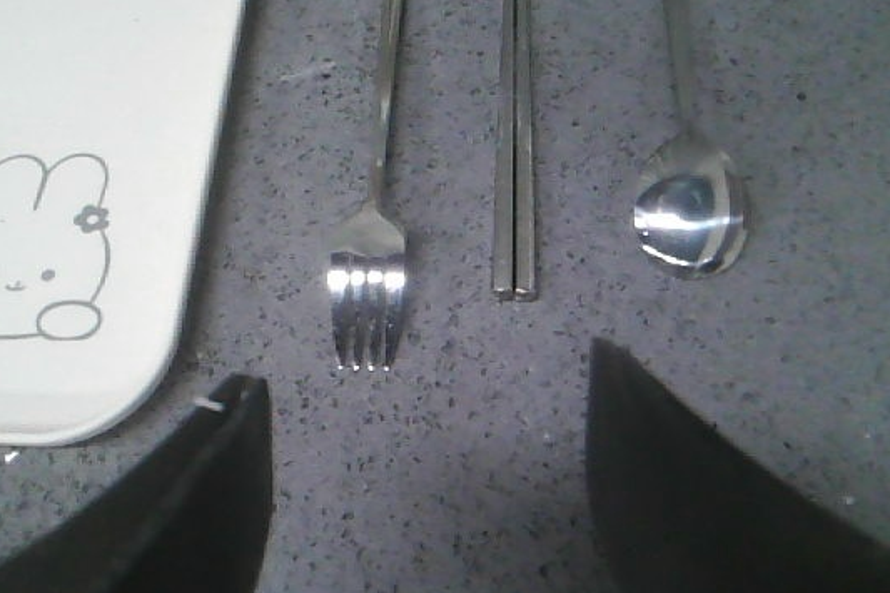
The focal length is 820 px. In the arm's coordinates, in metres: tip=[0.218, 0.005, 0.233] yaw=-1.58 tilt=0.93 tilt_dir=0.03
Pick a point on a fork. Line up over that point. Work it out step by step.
Fork: at (368, 244)
Going straight down, the gripper lands at: (469, 577)
Error right in the image ≈ -0.029 m
Error up in the image ≈ 0.102 m
Image right, in the arm's axes = (cos(yaw), sin(yaw)) = (cos(-1.58), sin(-1.58)) = (-0.009, -1.000)
Image up, in the arm's axes = (-sin(yaw), cos(yaw)) = (1.000, -0.009)
Move = error right × image right + error up × image up = -0.029 × (-0.009, -1.000) + 0.102 × (1.000, -0.009) = (0.102, 0.028) m
Target = tip + move = (0.218, 0.005) + (0.102, 0.028) = (0.320, 0.033) m
Length of the move = √(0.102² + 0.028²) = 0.106 m
Lined up already (within 0.02 m)? 0.106 ≥ 0.02, so no
